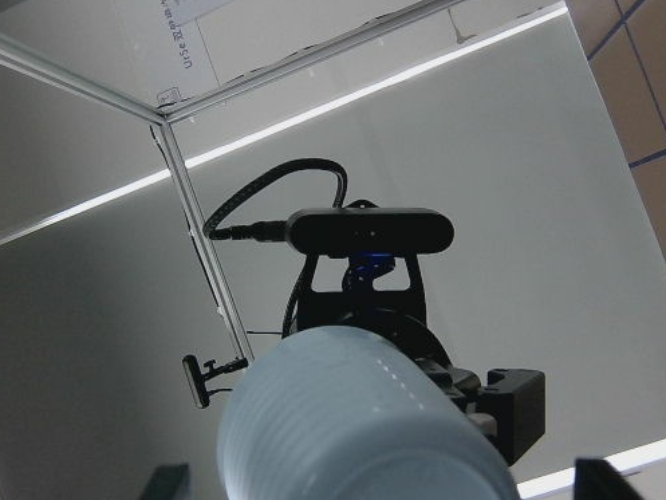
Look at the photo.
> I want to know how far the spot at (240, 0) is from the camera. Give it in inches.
104.7 inches.
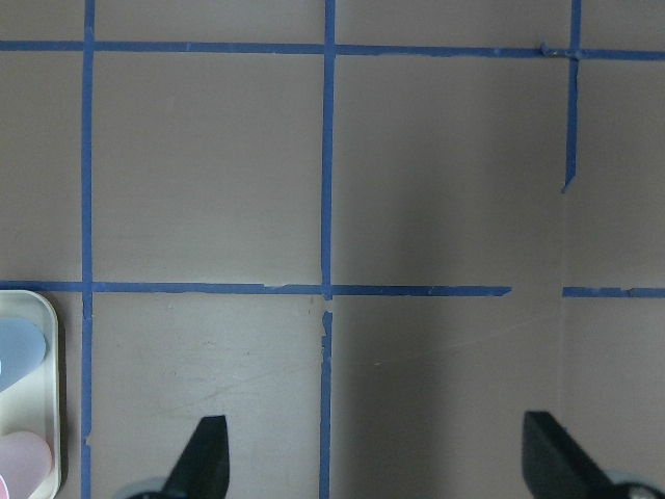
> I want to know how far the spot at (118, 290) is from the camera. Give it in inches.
19.0 inches.
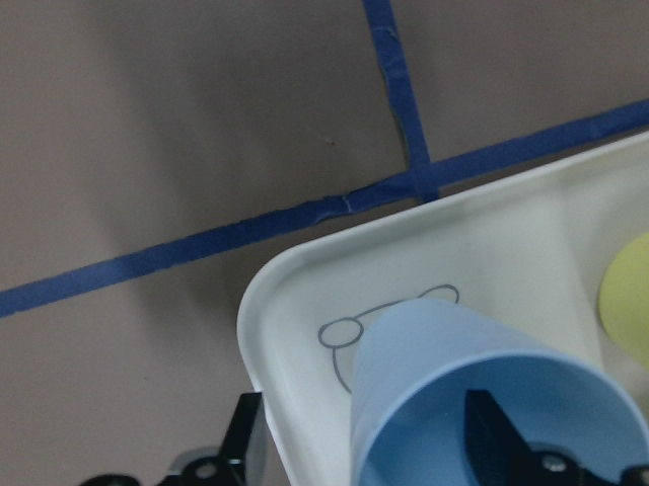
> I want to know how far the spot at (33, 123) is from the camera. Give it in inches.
7.2 inches.
